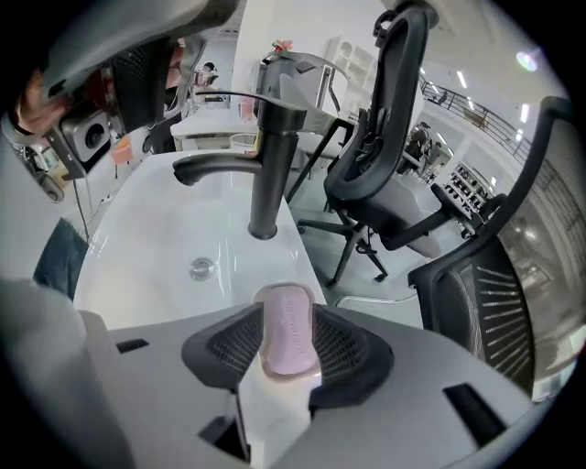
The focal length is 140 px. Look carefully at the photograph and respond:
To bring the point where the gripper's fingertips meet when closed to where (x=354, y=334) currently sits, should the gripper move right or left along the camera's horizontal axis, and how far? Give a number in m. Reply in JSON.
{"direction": "right", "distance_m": 0.043}

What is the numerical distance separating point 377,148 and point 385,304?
790mm

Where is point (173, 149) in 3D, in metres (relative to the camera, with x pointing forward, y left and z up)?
(0.543, 0.631, 0.476)

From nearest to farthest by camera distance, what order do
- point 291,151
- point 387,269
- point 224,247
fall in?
point 291,151 → point 224,247 → point 387,269

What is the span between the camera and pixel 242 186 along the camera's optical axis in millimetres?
285

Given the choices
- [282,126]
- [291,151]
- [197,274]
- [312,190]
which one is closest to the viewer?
[282,126]

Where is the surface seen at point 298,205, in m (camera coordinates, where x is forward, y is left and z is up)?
(0.988, -0.059, 0.231)

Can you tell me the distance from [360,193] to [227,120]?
0.868m

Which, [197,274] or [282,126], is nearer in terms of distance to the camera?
[282,126]

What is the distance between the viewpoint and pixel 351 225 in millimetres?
745

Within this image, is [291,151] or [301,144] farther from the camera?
[301,144]

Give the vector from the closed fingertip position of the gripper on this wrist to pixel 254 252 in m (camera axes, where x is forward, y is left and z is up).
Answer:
(0.097, 0.047, 0.031)

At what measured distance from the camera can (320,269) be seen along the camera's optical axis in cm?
73.0

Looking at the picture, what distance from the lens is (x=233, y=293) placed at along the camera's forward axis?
6.59 inches

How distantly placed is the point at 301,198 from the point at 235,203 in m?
0.850

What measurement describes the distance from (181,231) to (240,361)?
0.364 metres

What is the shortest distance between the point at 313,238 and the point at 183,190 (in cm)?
69.1

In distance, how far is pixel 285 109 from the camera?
0.288 feet

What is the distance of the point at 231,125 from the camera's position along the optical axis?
62.1cm

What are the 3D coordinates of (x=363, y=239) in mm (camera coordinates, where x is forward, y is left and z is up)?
(729, -413, -12)

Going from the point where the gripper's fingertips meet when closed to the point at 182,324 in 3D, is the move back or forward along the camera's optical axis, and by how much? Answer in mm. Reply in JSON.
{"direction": "back", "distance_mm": 56}

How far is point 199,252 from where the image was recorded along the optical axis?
298 millimetres

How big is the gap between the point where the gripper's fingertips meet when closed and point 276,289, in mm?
44

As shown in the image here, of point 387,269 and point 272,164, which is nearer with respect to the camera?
point 272,164

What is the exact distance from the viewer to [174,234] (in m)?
0.299

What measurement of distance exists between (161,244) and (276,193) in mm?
338

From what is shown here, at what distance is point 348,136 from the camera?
589mm
